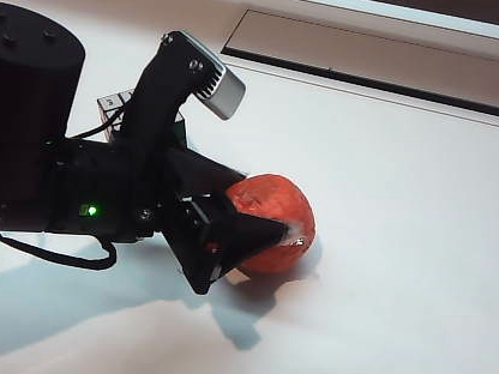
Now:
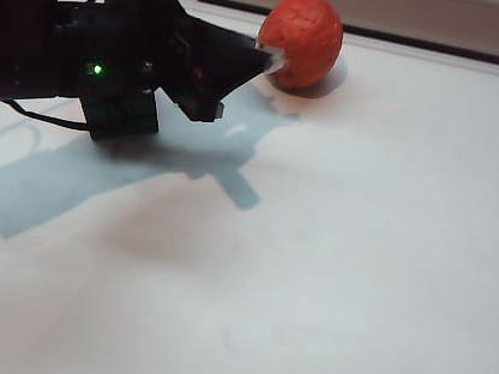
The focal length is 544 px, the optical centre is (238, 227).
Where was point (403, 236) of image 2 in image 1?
[418, 283]
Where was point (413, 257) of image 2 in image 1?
[427, 303]
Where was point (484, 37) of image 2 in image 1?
[495, 92]
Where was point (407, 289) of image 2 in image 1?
[421, 334]
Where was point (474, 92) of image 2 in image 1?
[486, 145]
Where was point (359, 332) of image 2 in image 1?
out of view
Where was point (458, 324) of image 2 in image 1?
[471, 369]
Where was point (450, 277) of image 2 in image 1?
[463, 323]
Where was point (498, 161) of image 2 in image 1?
out of view
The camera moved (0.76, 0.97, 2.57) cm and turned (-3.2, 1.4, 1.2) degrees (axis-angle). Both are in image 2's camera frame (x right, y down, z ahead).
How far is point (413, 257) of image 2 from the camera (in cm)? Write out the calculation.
In image 1: (427, 303)
Lens distortion: small
Corrected for the turn = (427, 303) rotated by (3.2, -1.4, -1.2) degrees = (412, 268)
Disparity in y = 268 − 257 = 11 px
Pixels from centre = 268 − 227 = 41 px
Depth = (focal length × move down − pixels from centre × move ahead) / disparity = (544 × 0.97 − 41 × 2.57) / 11 = (527.68 − 105.37) / 11 = 422.31 / 11 = 38.4 cm
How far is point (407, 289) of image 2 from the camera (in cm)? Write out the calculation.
In image 1: (421, 334)
Lens distortion: small
Corrected for the turn = (421, 334) rotated by (3.2, -1.4, -1.2) degrees = (407, 298)
Disparity in y = 298 − 289 = 9 px, too small to triangulate
Depth by eye ≈ 38.0 cm
